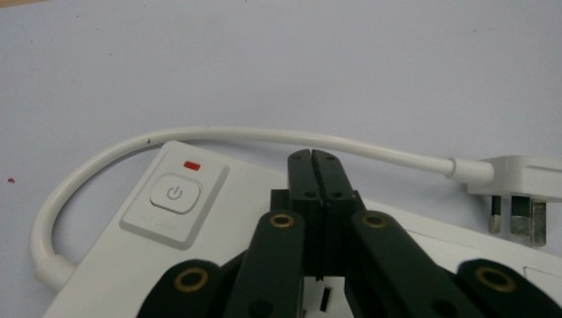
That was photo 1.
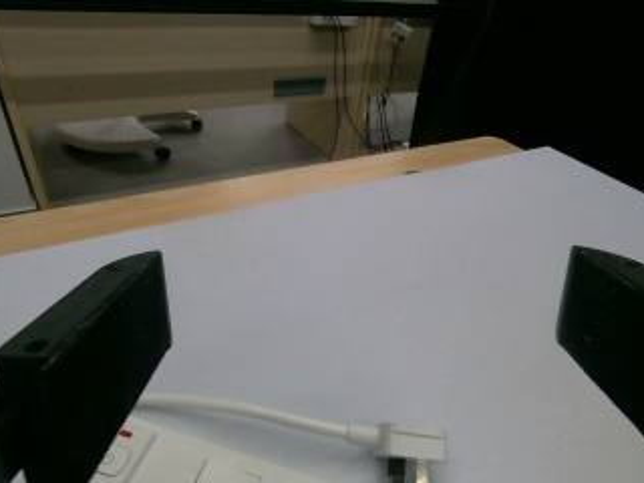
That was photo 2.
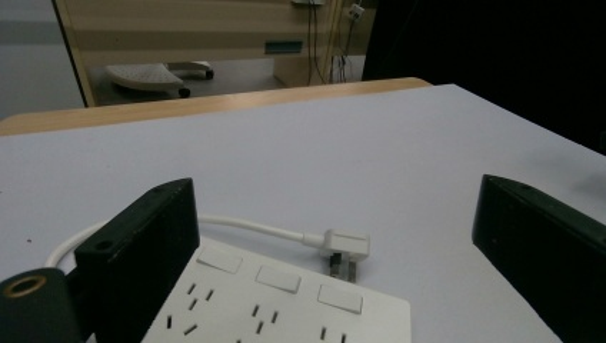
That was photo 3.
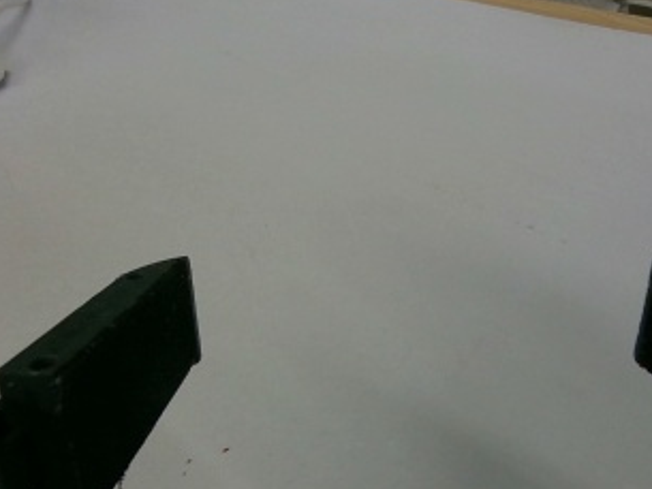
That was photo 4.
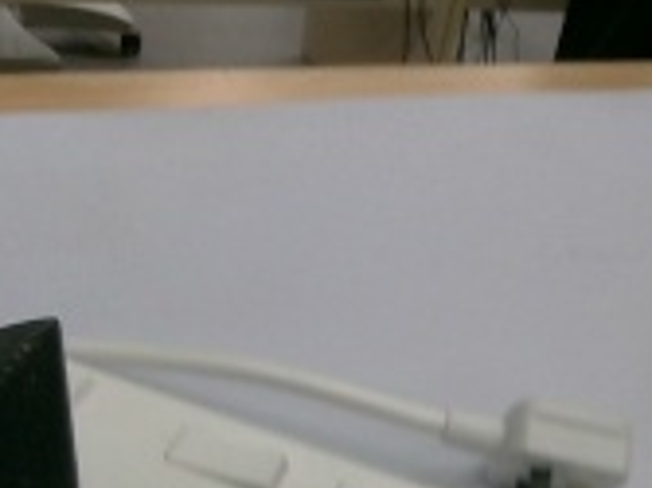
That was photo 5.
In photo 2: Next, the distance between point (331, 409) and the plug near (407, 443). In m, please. 0.062 meters
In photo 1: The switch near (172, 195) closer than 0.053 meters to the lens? no
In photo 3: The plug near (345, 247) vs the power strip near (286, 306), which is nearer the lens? the power strip
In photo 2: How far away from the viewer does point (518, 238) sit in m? 0.461 meters
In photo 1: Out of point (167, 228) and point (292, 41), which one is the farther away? point (292, 41)
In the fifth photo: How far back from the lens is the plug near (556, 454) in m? 0.230 meters
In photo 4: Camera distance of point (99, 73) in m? 0.329 meters
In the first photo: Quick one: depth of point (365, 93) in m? 0.188 meters
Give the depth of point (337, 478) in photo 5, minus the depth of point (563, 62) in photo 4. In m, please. -0.069 meters
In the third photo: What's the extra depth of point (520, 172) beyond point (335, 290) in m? 0.217 meters
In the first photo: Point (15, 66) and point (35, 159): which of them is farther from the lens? point (15, 66)
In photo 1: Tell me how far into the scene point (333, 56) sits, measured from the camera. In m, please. 0.208 meters
